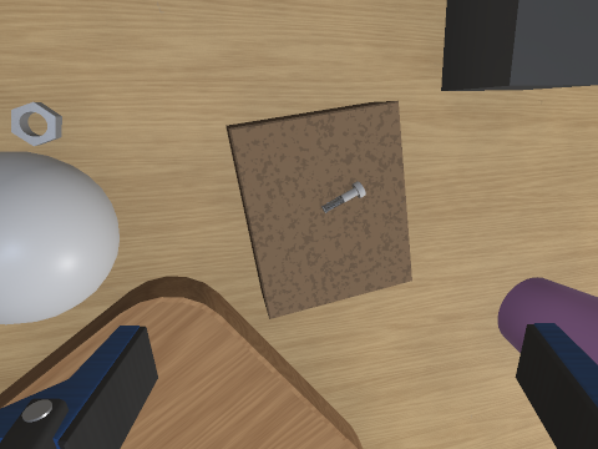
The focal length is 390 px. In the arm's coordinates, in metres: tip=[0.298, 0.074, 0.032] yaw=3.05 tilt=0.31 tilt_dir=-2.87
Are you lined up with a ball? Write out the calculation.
Ball: pixel (15, 237)
Spot straight below the gripper: (278, 243)
Offset right in the image ≈ -0.089 m
Offset up in the image ≈ 0.022 m
Image right, in the arm's axes = (cos(yaw), sin(yaw)) = (cos(3.05), sin(3.05)) = (-0.996, 0.091)
Image up, in the arm's axes = (-sin(yaw), cos(yaw)) = (-0.091, -0.996)
Move = offset right × image right + offset up × image up = -0.089 × (-0.996, 0.091) + 0.022 × (-0.091, -0.996) = (0.087, -0.030) m
Goal = tip + move = (0.298, 0.074) + (0.087, -0.030) = (0.385, 0.044) m
Length of the move = √(0.087² + (-0.030)²) = 0.092 m
Lined up (within 0.02 m)? 0.092 ≥ 0.02, so no
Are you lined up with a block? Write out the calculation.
Block: pixel (528, 44)
Spot straight below the gripper: (278, 243)
Offset right in the image ≈ 0.109 m
Offset up in the image ≈ 0.084 m
Image right, in the arm's axes = (cos(yaw), sin(yaw)) = (cos(3.05), sin(3.05)) = (-0.996, 0.091)
Image up, in the arm's axes = (-sin(yaw), cos(yaw)) = (-0.091, -0.996)
Move = offset right × image right + offset up × image up = 0.109 × (-0.996, 0.091) + 0.084 × (-0.091, -0.996) = (-0.116, -0.074) m
Goal = tip + move = (0.298, 0.074) + (-0.116, -0.074) = (0.182, 0.000) m
Length of the move = √((-0.116)² + (-0.074)²) = 0.138 m
Lined up (within 0.02 m)? 0.138 ≥ 0.02, so no
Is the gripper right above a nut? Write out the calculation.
Nut: pixel (24, 129)
Spot straight below the gripper: (278, 243)
Offset right in the image ≈ -0.102 m
Offset up in the image ≈ 0.054 m
Image right, in the arm's axes = (cos(yaw), sin(yaw)) = (cos(3.05), sin(3.05)) = (-0.996, 0.091)
Image up, in the arm's axes = (-sin(yaw), cos(yaw)) = (-0.091, -0.996)
Move = offset right × image right + offset up × image up = -0.102 × (-0.996, 0.091) + 0.054 × (-0.091, -0.996) = (0.097, -0.063) m
Goal = tip + move = (0.298, 0.074) + (0.097, -0.063) = (0.395, 0.011) m
Length of the move = √(0.097² + (-0.063)²) = 0.116 m
Lined up (within 0.02 m)? 0.116 ≥ 0.02, so no
